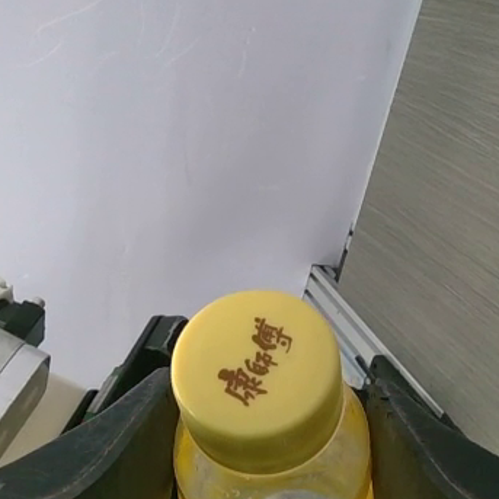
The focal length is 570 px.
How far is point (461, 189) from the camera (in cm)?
58.7
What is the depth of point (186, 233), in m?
0.77
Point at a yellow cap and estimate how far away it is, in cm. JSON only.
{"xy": [258, 383], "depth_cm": 11.2}
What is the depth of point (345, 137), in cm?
78.2
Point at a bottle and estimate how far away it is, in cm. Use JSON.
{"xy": [274, 431], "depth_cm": 10.7}
